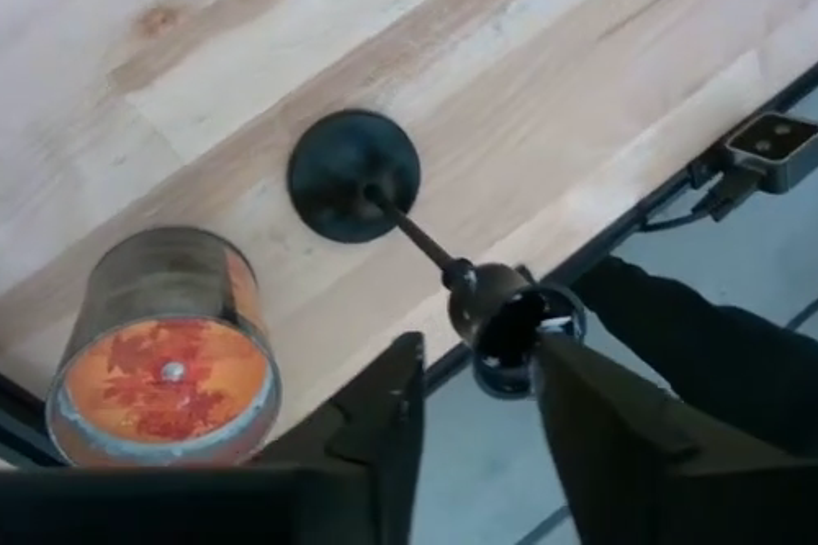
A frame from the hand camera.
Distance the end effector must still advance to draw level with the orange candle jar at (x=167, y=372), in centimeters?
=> Around 7.9 cm.
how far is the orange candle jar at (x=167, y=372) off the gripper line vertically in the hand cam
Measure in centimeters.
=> Down 5.6 cm.
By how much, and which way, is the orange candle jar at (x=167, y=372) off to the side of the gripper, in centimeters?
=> Left 11.0 cm.
